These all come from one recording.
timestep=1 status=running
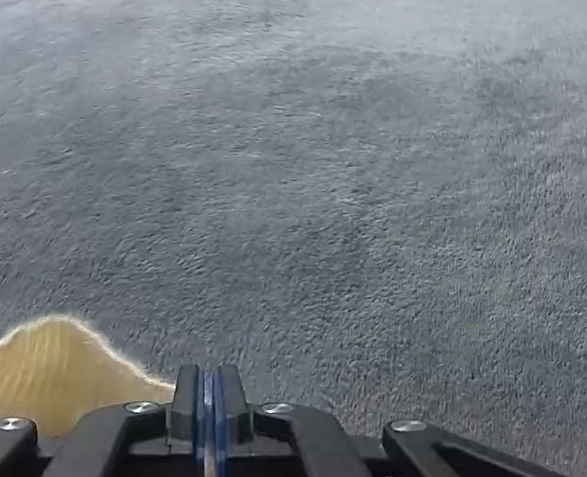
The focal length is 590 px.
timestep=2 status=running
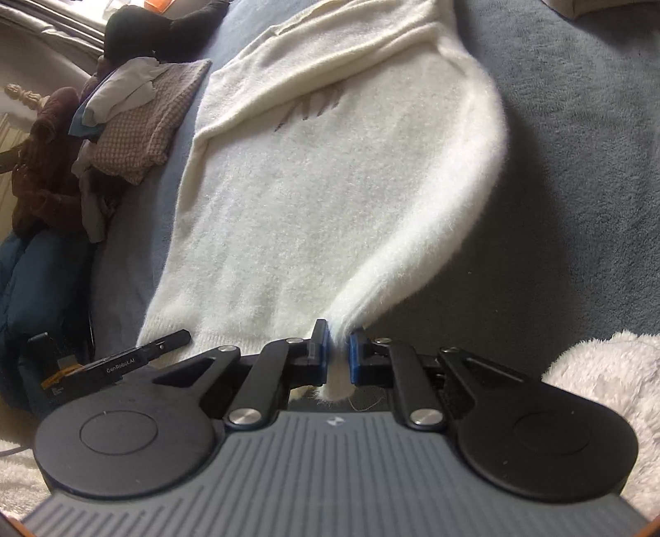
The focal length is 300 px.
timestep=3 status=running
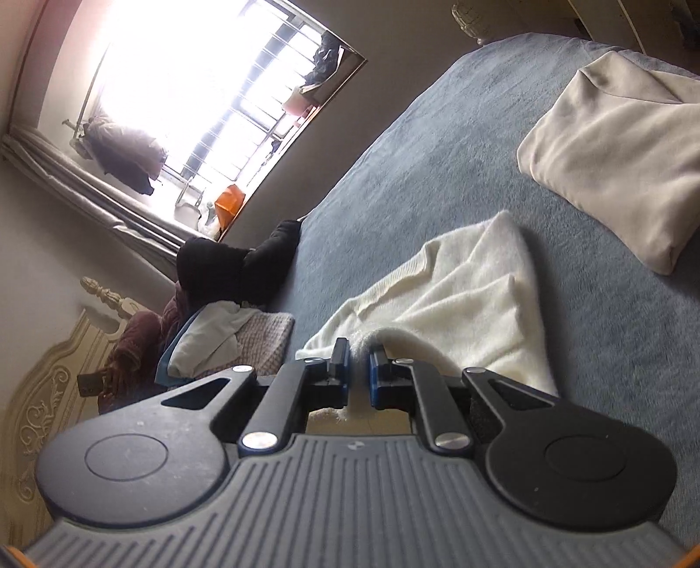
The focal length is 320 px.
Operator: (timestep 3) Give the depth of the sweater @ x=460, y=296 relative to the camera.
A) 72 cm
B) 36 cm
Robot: B
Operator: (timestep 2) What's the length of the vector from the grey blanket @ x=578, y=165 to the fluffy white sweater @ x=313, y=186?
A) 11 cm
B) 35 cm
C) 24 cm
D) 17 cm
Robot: C
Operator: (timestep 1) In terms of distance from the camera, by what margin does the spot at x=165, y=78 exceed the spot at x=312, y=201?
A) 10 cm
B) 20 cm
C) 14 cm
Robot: A
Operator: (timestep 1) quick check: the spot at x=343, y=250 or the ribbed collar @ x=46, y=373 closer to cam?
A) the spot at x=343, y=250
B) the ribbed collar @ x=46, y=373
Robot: B
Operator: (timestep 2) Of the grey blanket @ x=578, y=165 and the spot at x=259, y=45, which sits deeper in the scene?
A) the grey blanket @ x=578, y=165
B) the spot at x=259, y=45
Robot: B
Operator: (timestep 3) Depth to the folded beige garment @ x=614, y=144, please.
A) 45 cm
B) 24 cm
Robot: B
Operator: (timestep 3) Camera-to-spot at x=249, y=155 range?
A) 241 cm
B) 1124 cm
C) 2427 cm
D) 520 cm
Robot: A
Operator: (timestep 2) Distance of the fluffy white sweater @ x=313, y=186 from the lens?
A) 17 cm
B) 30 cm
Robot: B
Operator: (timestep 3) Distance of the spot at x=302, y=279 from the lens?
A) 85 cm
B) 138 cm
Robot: A
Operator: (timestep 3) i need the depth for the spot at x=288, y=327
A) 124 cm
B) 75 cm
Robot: B
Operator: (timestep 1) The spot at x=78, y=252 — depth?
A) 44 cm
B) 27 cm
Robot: B
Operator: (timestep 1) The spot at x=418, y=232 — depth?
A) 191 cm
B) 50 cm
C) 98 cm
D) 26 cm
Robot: D
